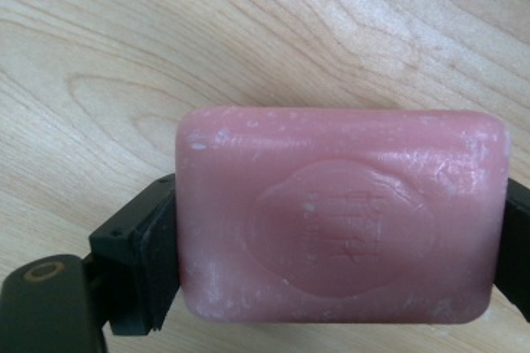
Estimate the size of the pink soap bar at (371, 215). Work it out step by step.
Real size: about 7.1 cm
Edges: (178, 214), (500, 216)
Apparent size = sqrt((500 - 178)^2 + (216 - 214)^2) = 322 px
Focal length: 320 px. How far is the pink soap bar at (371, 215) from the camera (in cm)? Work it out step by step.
Distance from the camera = focal length * real size / apparent size = 320 * 7.1 / 322 = 7.1 cm
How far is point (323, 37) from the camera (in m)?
0.099
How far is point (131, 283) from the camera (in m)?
0.061
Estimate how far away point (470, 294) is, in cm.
7.2
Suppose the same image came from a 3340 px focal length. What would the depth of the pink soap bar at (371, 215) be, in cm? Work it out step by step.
Distance from the camera = focal length * real size / apparent size = 3340 * 7.1 / 322 = 73.6 cm
